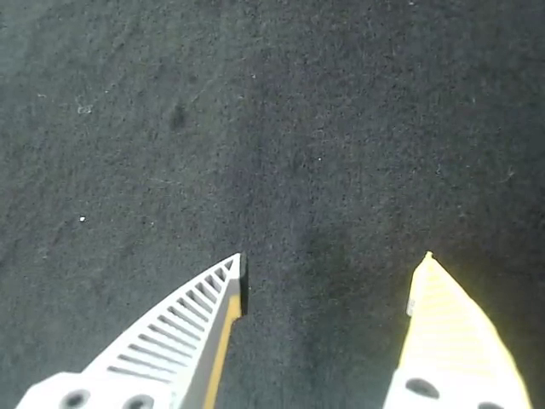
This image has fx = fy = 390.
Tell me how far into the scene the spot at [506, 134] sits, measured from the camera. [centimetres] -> 14.4
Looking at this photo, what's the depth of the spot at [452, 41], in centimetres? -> 15.5
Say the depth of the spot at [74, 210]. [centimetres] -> 18.0
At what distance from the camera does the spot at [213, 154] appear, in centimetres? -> 16.9
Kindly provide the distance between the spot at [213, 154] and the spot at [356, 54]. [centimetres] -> 7.4
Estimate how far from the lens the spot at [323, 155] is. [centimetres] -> 15.8
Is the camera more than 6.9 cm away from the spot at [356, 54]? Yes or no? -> yes
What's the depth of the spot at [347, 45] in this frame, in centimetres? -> 16.5
